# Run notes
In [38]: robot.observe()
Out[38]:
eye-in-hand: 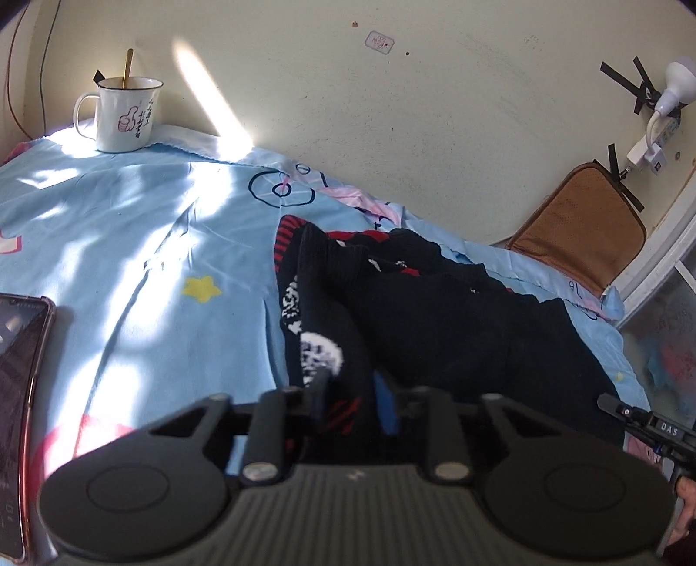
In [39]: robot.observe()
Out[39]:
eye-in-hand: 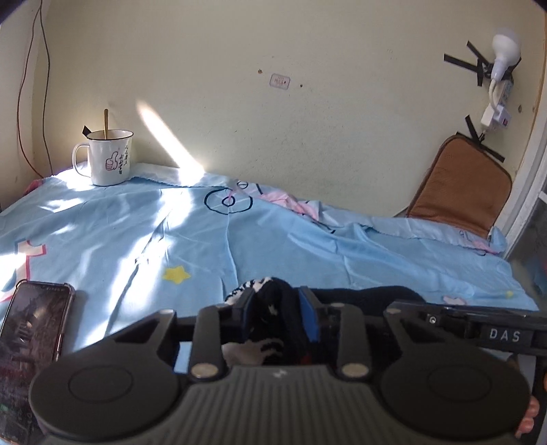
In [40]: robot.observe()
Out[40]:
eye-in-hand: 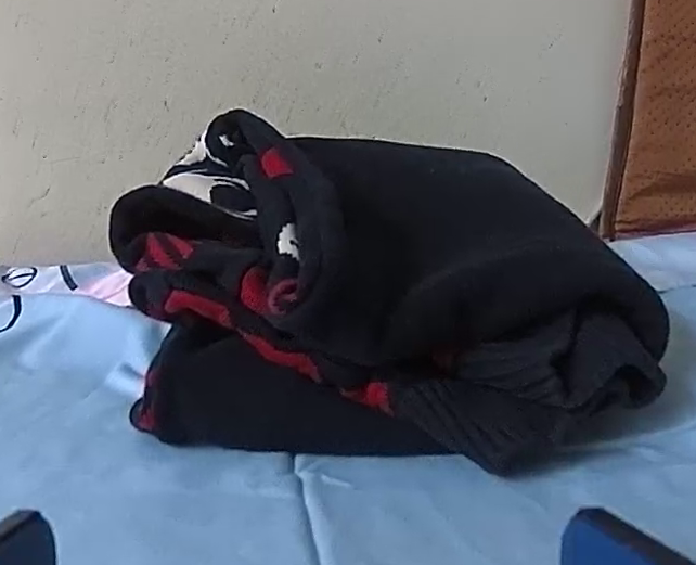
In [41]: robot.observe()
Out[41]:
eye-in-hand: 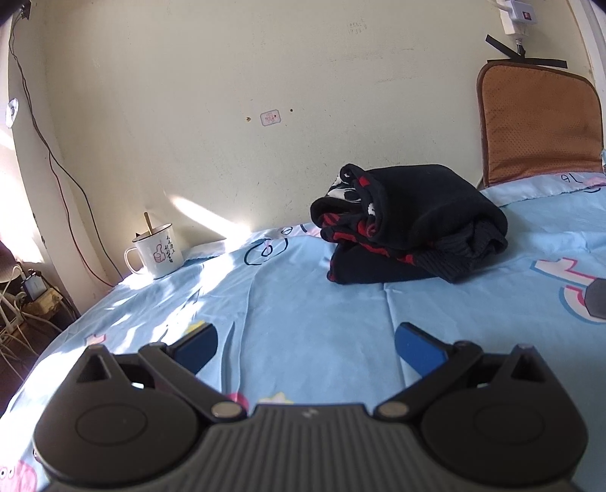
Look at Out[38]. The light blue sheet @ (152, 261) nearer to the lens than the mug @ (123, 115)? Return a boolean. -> True
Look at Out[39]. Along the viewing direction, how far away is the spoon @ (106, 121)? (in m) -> Approx. 0.365 m.
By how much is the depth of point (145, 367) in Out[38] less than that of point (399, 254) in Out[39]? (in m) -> 0.238 m.
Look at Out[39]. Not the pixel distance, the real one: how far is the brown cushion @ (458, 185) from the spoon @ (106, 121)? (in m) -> Approx. 0.776 m.
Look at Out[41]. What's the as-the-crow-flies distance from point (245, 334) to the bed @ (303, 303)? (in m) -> Approx. 0.065 m.
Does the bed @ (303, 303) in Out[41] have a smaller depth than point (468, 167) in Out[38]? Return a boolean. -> True
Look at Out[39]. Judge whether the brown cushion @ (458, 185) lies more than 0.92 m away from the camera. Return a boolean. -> False
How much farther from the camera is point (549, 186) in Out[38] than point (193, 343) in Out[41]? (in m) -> 0.353 m.
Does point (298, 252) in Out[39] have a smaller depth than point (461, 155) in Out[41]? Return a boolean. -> True
